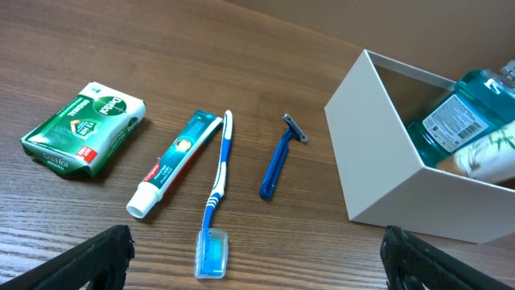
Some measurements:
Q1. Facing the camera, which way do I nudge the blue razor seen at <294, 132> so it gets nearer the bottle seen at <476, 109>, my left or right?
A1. left

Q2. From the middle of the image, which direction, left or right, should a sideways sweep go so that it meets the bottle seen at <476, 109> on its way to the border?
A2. right

